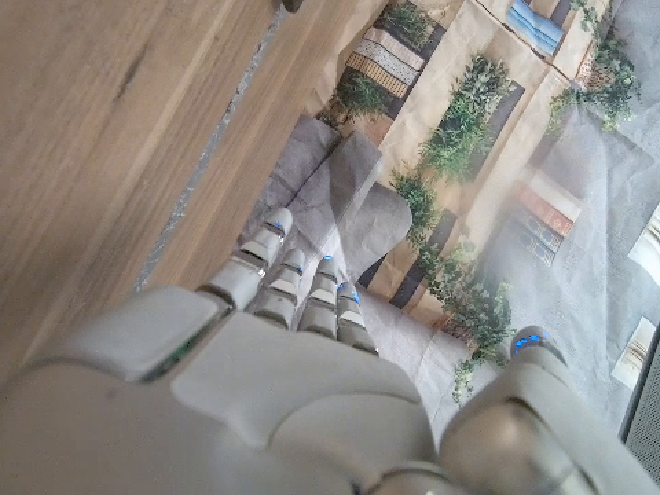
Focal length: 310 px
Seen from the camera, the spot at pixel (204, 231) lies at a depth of 357 mm.
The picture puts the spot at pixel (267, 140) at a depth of 429 mm.
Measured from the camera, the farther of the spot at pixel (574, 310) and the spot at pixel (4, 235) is the spot at pixel (574, 310).
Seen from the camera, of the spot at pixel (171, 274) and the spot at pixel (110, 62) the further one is the spot at pixel (171, 274).
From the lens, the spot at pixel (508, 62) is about 583 mm away.
